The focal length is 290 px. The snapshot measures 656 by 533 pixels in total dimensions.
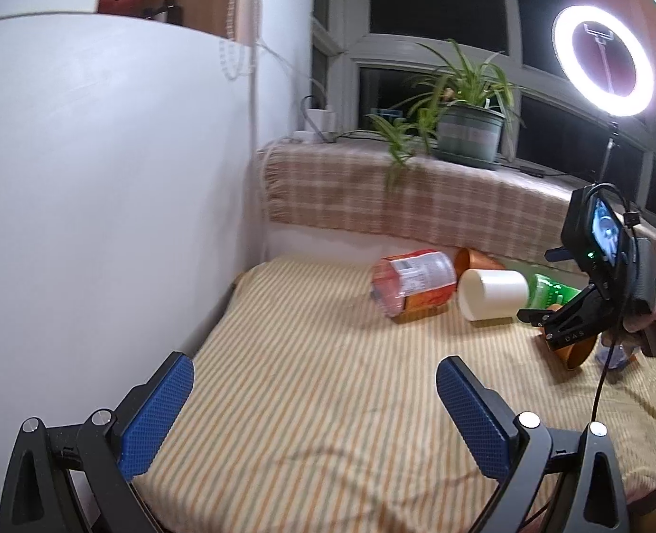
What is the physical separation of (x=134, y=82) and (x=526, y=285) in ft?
1.855

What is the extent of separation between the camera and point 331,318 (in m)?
0.387

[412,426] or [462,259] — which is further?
[462,259]

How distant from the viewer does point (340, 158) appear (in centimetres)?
45.0

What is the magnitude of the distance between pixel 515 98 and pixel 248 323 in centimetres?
125.7

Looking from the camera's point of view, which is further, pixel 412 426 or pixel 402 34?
pixel 402 34

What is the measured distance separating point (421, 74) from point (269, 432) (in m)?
1.271

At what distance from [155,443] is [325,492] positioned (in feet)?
0.575

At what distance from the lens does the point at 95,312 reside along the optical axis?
22.4 cm

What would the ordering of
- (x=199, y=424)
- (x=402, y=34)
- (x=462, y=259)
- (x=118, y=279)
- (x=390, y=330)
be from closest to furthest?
1. (x=199, y=424)
2. (x=118, y=279)
3. (x=390, y=330)
4. (x=462, y=259)
5. (x=402, y=34)

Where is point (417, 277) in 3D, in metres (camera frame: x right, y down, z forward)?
(0.114, 0.014, 0.360)

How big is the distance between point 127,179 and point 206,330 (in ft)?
0.892

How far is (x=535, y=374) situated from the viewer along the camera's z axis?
28.6 centimetres

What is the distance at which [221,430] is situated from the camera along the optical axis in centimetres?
22.5

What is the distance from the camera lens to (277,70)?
0.479m

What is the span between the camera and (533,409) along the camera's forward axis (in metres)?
0.240

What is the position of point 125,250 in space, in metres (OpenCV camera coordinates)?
(-0.216, -0.018, 0.258)

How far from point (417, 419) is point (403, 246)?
308 millimetres

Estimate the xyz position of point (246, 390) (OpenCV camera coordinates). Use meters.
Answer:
(-0.082, 0.127, 0.271)

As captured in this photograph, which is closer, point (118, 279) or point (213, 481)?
point (213, 481)

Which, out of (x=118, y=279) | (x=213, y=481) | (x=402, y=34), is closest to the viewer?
(x=213, y=481)

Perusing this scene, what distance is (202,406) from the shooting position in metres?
0.246

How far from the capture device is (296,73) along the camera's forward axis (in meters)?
0.570
